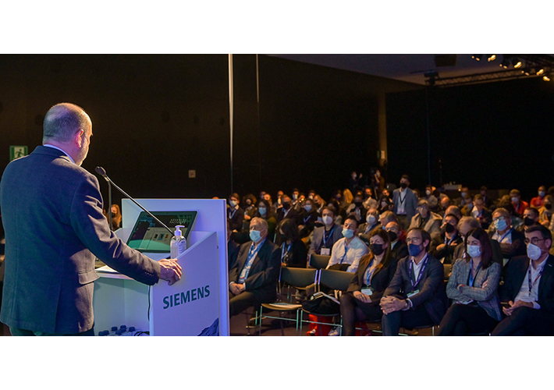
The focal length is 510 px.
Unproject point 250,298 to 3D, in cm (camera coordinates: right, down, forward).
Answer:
(-27, 103, 505)

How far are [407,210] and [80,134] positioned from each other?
30.9 ft

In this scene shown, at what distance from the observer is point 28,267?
2184 millimetres

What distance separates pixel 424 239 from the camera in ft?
15.0

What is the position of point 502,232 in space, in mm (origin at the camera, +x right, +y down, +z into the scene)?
(2768, 456, 6238)

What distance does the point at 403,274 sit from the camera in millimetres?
4512

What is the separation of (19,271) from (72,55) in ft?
30.4

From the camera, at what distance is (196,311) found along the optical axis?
10.1 ft

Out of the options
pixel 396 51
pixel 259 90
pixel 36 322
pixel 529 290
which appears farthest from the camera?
pixel 259 90

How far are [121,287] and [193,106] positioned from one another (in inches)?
382

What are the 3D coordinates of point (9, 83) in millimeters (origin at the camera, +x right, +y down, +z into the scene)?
(-4881, -2045, 9266)

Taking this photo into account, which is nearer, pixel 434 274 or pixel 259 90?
pixel 434 274

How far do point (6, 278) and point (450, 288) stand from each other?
342 centimetres

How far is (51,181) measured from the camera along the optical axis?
2.16 meters

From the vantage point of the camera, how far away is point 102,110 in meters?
10.9

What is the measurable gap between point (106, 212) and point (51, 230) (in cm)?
738

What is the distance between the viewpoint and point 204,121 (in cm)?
1299

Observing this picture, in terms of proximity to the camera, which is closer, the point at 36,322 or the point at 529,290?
the point at 36,322

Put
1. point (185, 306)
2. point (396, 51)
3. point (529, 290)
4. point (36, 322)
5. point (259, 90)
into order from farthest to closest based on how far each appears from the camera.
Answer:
point (259, 90)
point (396, 51)
point (529, 290)
point (185, 306)
point (36, 322)

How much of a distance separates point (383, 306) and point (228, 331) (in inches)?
57.9

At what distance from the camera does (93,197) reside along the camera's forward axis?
222 cm

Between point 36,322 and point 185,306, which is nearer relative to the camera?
point 36,322

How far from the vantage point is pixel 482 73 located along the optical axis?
1669cm
